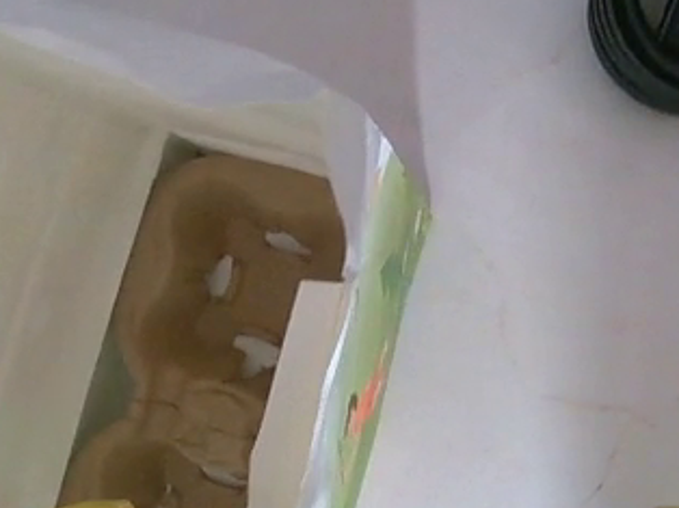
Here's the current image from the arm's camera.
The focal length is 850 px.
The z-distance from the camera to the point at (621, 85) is 35.0 cm.
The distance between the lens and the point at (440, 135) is 37.7 cm.
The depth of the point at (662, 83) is 31.5 cm.
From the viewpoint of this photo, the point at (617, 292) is 36.6 cm away.
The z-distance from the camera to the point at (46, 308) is 30.4 cm.
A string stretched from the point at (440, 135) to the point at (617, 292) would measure 10.4 cm.
